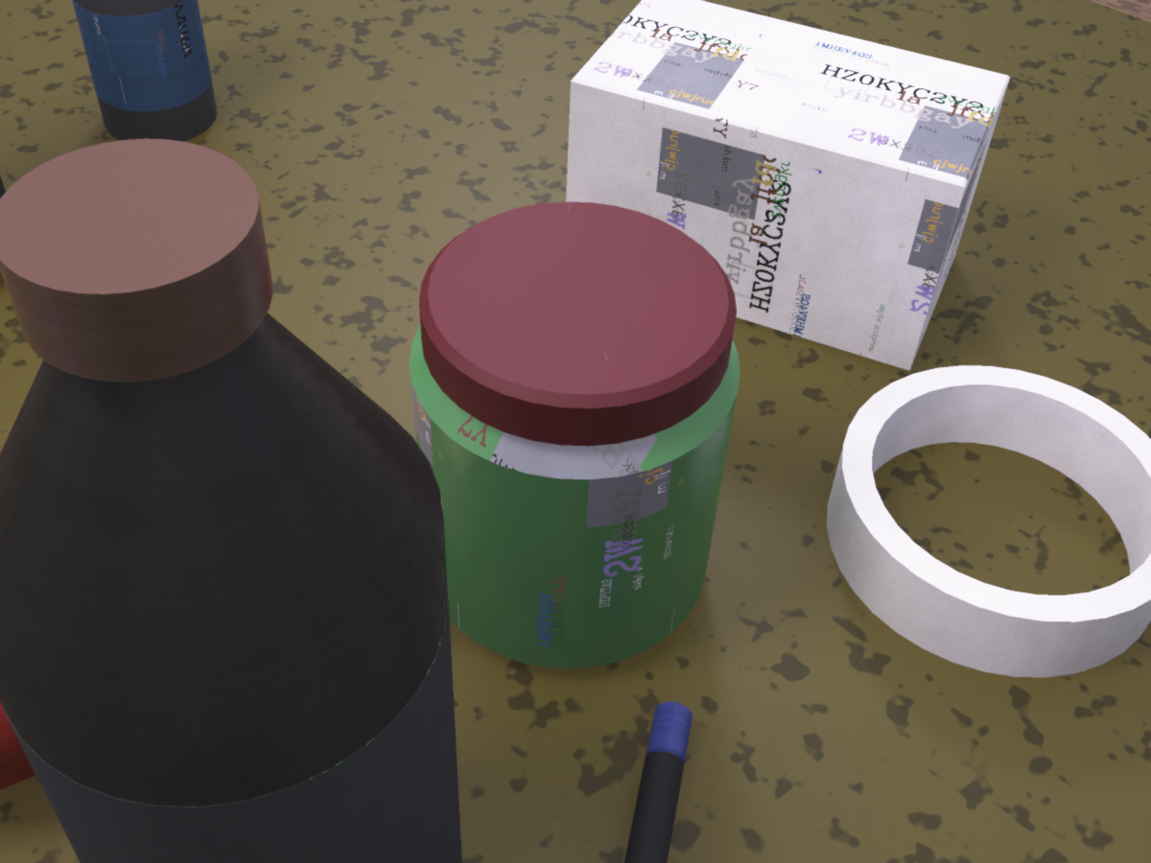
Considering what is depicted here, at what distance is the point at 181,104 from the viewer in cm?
47.8

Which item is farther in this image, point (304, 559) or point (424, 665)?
point (424, 665)

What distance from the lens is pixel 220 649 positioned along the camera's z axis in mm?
165

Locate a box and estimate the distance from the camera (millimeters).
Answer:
(789, 163), 382 millimeters

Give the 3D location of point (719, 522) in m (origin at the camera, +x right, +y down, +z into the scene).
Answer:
(0.041, 0.025, 0.367)

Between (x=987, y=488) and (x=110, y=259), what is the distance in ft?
0.96

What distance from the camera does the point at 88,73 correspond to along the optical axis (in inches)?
20.46

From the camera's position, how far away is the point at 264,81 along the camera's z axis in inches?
20.49

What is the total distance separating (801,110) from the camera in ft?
1.27

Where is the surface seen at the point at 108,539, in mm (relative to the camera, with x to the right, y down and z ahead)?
(-57, 13, 160)

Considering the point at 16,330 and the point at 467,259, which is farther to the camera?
the point at 16,330

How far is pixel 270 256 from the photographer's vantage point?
1.452ft

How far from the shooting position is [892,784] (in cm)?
31.1

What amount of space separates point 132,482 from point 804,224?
275 mm

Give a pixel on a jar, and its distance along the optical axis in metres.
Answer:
(575, 427), 0.267 metres

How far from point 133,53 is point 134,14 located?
15mm

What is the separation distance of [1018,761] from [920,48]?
1.136 feet

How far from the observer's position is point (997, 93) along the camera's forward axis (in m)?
0.40

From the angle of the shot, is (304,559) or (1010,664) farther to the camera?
(1010,664)
